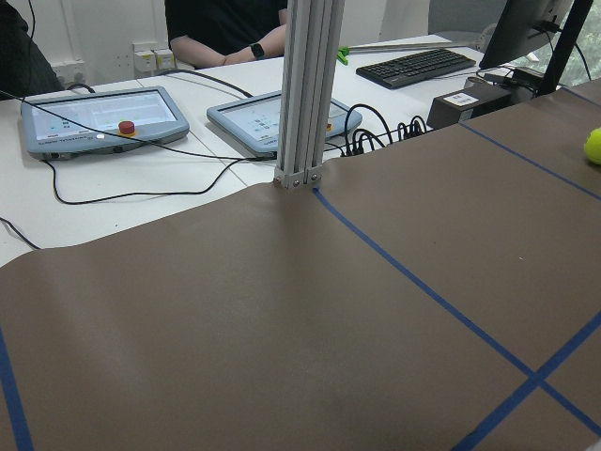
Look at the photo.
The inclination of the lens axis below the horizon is 39 deg.
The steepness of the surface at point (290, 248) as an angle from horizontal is 0 deg.
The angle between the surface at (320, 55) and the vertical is 1 deg.
